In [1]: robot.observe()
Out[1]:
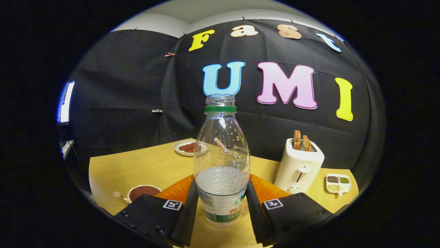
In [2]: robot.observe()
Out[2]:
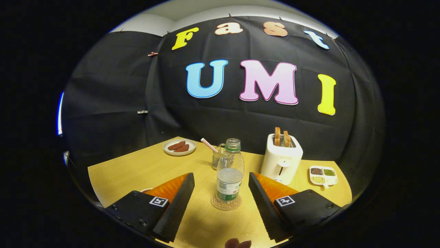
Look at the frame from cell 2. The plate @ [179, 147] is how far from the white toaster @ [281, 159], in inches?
It's about 21.6 inches.
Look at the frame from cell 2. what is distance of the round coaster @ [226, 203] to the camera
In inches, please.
9.1 inches.
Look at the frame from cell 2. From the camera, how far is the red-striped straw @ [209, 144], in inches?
Roughly 17.3 inches from the viewpoint.
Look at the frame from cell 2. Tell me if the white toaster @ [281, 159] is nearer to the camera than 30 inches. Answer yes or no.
Yes
